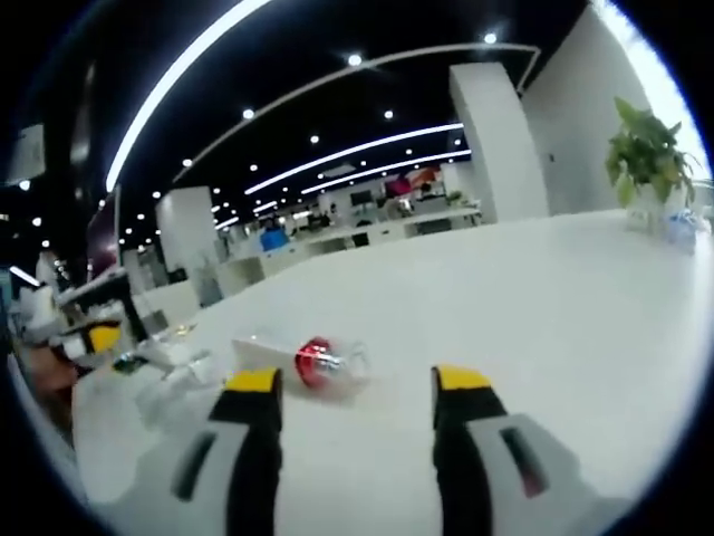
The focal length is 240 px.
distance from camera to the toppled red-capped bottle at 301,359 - 0.18 m
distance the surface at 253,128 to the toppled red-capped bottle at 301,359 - 3.95 m
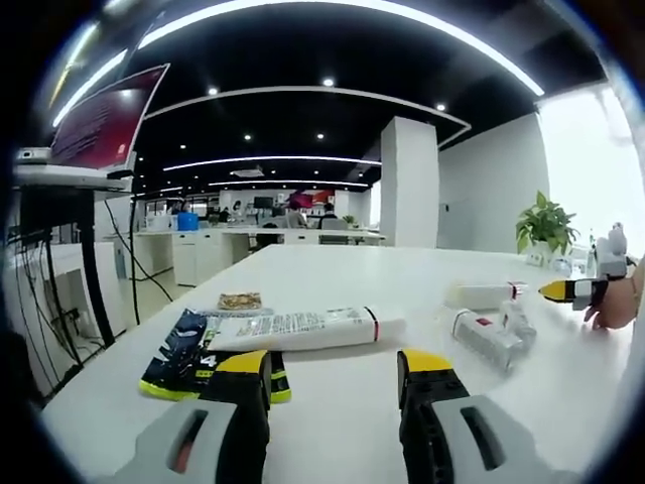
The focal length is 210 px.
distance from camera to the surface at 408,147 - 2.49 m
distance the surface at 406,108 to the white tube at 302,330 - 3.39 m
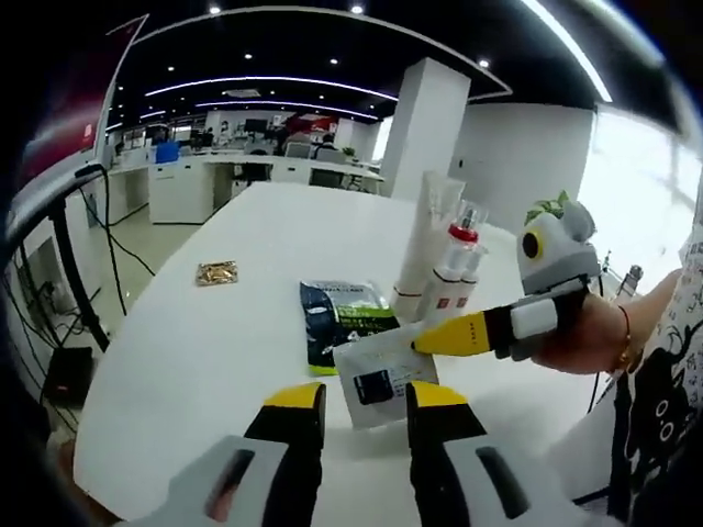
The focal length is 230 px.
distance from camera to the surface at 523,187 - 2.01 m
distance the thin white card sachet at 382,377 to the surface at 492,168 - 3.20 m
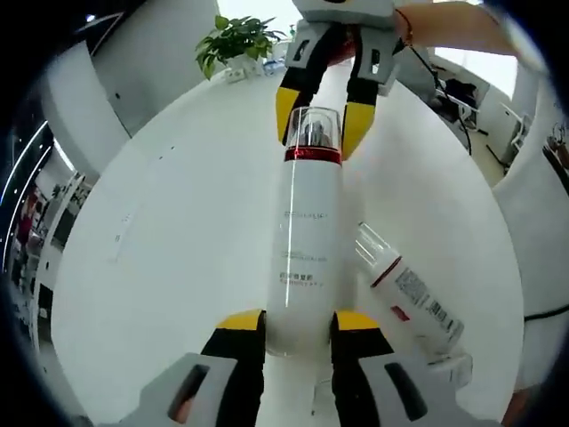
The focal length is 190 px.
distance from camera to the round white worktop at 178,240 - 0.19 m
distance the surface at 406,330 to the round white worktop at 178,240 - 0.25 m
